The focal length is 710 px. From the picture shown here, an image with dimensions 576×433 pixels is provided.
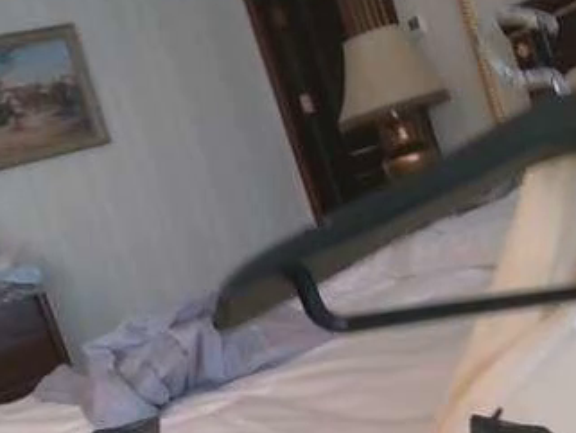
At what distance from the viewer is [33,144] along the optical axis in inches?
131.43

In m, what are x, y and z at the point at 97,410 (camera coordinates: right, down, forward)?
(-0.257, 0.261, 0.933)

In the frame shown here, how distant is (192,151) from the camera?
12.110 ft

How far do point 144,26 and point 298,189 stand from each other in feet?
3.827

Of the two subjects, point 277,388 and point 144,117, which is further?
point 144,117

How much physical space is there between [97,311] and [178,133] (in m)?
0.992

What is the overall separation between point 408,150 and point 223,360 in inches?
71.15

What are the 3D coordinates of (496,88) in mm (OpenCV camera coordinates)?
(738, -449, 2554)

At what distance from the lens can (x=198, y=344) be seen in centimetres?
101.3

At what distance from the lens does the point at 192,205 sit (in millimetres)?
3656

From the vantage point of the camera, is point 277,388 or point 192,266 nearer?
point 277,388

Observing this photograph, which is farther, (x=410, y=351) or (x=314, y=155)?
(x=314, y=155)

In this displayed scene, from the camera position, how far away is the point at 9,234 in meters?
3.249

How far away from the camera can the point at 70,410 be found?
1.163 meters

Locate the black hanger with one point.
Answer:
(458, 180)

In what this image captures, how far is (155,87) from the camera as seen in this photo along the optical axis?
143.36 inches

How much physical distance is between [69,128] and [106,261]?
2.173ft

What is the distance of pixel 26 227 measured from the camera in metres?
3.285
